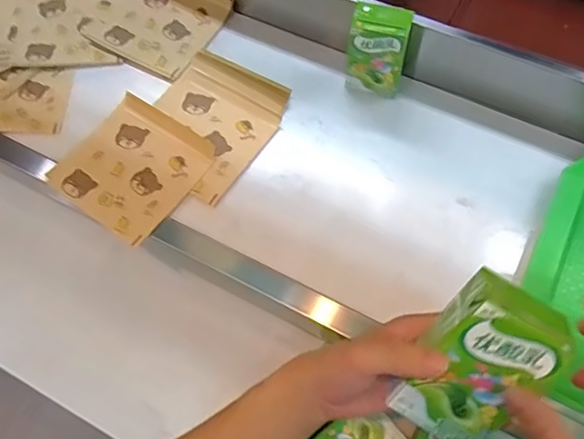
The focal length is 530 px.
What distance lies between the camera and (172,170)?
62.0 centimetres

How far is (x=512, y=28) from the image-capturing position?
1835mm

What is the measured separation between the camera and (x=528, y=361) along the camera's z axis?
317 mm

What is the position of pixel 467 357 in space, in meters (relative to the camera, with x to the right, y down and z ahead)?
(0.108, 0.085, 0.329)

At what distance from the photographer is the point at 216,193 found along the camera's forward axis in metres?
0.61

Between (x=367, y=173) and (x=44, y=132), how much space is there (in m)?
0.40

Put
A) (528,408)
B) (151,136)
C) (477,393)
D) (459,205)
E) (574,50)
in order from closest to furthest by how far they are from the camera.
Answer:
1. (528,408)
2. (477,393)
3. (459,205)
4. (151,136)
5. (574,50)

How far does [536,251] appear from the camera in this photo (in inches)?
21.48

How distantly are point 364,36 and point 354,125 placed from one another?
0.348 ft

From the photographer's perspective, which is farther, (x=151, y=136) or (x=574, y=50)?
(x=574, y=50)

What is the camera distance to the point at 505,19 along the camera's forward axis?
1.83 m

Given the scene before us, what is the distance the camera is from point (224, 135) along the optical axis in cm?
64.1

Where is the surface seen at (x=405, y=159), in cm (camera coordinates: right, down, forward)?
(13.2, -7.1, 61.5)

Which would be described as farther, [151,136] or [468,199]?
[151,136]

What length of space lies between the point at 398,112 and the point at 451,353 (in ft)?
1.23

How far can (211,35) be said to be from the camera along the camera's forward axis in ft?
2.36

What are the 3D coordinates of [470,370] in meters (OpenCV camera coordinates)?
(0.111, 0.093, 0.332)

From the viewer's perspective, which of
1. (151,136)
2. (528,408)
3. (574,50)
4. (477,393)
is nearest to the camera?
(528,408)

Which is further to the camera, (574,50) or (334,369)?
(574,50)

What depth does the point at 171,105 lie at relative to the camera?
66.4cm

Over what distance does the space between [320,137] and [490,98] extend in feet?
0.74

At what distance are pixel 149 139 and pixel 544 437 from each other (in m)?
0.52

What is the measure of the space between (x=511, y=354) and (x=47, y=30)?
71.6cm
